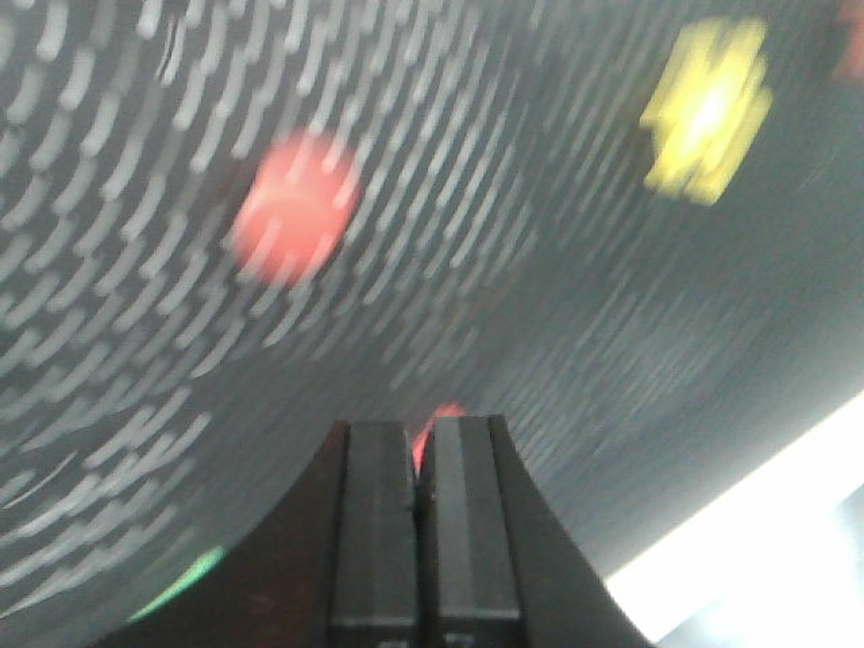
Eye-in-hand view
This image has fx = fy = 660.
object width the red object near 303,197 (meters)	0.039
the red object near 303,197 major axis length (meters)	0.062
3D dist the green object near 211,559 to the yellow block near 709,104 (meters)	0.306
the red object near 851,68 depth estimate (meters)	0.391
